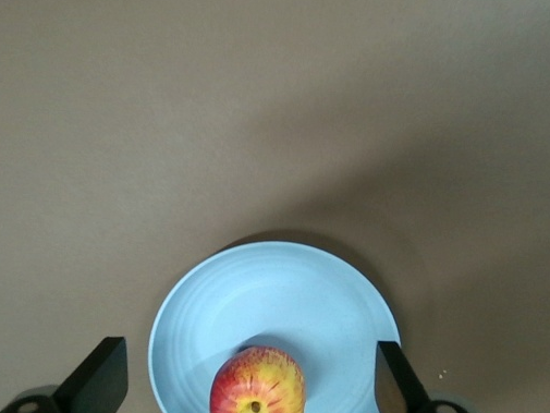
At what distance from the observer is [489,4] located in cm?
30.9

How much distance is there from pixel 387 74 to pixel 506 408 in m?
0.300

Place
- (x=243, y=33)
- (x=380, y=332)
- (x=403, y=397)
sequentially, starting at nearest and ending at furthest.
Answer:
(x=403, y=397)
(x=243, y=33)
(x=380, y=332)

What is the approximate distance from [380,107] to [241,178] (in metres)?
0.121

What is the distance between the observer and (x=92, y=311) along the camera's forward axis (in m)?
0.357

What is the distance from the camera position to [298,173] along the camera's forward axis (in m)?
0.333

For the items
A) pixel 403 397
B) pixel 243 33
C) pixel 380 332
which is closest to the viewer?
pixel 403 397

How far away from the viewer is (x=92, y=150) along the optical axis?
0.336 meters

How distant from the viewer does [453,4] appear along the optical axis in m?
0.310

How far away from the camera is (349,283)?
0.333 metres

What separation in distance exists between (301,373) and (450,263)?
148 mm

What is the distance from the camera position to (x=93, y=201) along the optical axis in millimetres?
342

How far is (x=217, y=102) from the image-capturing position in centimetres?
32.7

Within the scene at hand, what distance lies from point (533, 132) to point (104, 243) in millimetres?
353

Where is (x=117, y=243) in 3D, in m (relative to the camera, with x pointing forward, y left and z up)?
(0.347, 0.130, -0.030)

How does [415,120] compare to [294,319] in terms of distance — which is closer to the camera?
[415,120]

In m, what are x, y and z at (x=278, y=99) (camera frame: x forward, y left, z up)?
(0.325, -0.003, 0.082)

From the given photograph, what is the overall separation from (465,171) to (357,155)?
0.086 meters

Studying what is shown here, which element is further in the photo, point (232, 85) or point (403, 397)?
point (232, 85)

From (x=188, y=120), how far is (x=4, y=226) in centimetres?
17.8

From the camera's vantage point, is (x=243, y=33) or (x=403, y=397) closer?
(x=403, y=397)

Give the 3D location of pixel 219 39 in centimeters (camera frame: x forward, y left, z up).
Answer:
(31.9, 4.2, 12.6)

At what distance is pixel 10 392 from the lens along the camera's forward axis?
37.1 centimetres
